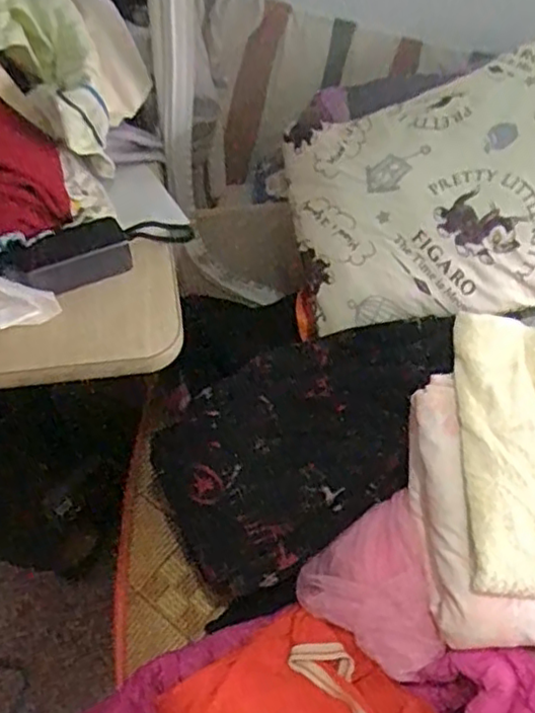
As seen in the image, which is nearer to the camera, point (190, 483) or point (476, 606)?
point (476, 606)

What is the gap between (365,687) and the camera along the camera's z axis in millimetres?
763

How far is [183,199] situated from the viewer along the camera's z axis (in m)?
1.081

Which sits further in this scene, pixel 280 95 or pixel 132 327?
pixel 280 95

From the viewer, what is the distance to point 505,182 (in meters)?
0.816

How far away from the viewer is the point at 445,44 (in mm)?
1240

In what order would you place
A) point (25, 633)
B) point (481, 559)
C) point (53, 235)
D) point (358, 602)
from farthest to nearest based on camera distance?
point (25, 633), point (53, 235), point (358, 602), point (481, 559)

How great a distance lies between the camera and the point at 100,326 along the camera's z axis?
81.8cm

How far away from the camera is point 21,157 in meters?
0.802

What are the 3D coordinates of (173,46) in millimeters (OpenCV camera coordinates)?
(-114, -379, 901)

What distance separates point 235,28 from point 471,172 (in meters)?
0.535

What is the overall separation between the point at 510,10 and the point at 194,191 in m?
0.646

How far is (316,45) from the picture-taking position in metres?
1.220

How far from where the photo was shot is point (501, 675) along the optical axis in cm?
67.2

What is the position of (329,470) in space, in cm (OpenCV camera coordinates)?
(7.4, 13.6, 79.0)

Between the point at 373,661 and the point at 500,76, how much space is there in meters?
0.739

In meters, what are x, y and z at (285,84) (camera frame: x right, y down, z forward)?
(0.034, -0.471, 1.257)

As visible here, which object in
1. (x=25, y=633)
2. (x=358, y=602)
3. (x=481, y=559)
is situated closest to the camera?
(x=481, y=559)

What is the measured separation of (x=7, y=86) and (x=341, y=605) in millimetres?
737

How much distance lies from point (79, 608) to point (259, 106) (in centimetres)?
99.5

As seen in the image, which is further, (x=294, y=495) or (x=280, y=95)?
(x=280, y=95)

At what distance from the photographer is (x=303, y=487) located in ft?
2.588

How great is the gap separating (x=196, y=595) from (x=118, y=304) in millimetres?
398
